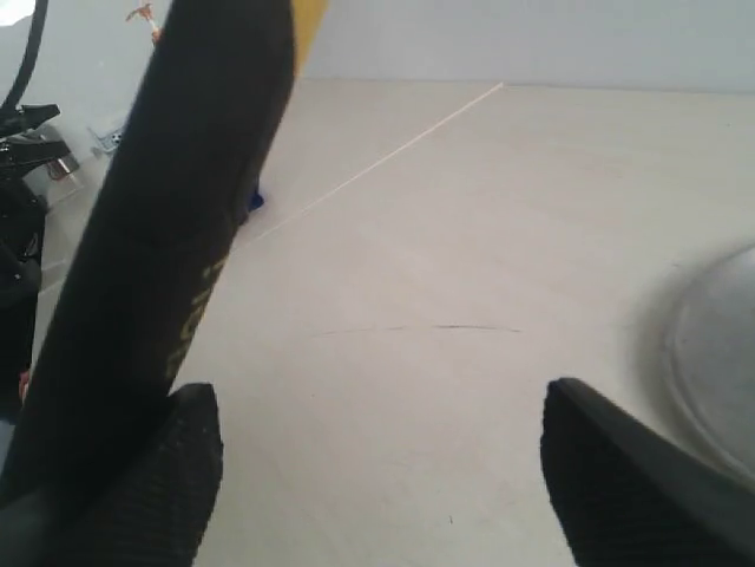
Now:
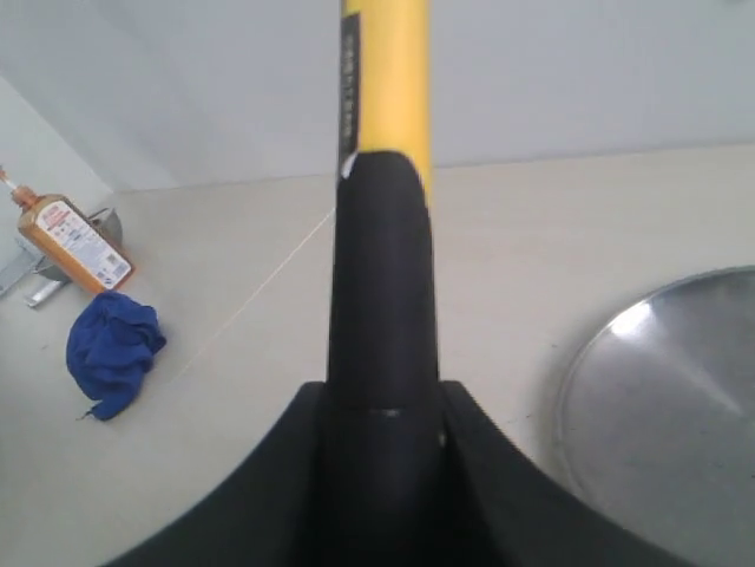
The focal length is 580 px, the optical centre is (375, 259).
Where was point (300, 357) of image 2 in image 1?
[389, 235]
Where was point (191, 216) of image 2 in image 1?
[310, 103]
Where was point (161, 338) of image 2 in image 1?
[258, 197]
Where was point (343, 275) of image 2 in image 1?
moved
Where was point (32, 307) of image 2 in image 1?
hidden
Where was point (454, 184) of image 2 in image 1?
[597, 104]
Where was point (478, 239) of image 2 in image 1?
[612, 156]
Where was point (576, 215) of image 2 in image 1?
[737, 148]
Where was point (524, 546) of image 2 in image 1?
on the gripper
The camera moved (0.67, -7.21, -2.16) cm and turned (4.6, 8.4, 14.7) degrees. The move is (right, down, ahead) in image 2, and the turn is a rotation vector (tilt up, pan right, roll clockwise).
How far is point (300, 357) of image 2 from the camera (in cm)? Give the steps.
Same point in image 1: (389, 235)
Lens distortion: small
With the camera's turn undone = (389, 235) rotated by (-4.6, -8.4, -14.7) degrees = (304, 289)
Parallax in y = 289 - 357 = -68 px
Pixels from centre = 289 - 259 = 30 px
Depth = (focal length × move down - pixels from centre × move ahead) / parallax = (580 × (-7.21) - 30 × (-2.16)) / (-68) = (-4181.8 - (-64.8)) / (-68) = -4117 / (-68) = 60.5 cm
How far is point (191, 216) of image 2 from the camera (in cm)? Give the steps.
Same point in image 1: (310, 103)
Lens distortion: small
With the camera's turn undone = (310, 103) rotated by (-4.6, -8.4, -14.7) degrees = (192, 180)
Parallax in y = 180 - 216 = -36 px
Pixels from centre = 180 - 259 = -79 px
Depth = (focal length × move down - pixels from centre × move ahead) / parallax = (580 × (-7.21) - (-79) × (-2.16)) / (-36) = (-4181.8 - 170.64) / (-36) = -4352.44 / (-36) = 120.9 cm
